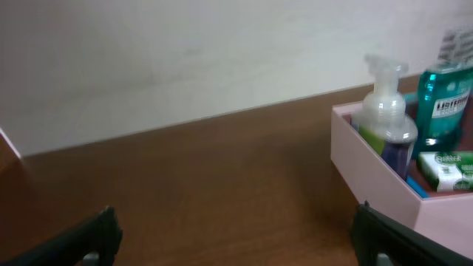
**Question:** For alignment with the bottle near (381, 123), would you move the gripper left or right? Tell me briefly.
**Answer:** Right for the bottle near (381, 123).

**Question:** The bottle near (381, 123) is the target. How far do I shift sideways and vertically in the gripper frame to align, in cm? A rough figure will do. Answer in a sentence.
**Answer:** It's 16 cm right and 4 cm down in the gripper's frame.

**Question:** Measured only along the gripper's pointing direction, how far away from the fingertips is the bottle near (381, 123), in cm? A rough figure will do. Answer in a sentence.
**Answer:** It's 18 cm.

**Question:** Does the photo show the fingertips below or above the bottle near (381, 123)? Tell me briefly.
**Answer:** In the photo, the fingertips are below the bottle near (381, 123).

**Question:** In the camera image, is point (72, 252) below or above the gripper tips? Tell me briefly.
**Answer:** Point (72, 252) appears below the gripper tips in the camera image.

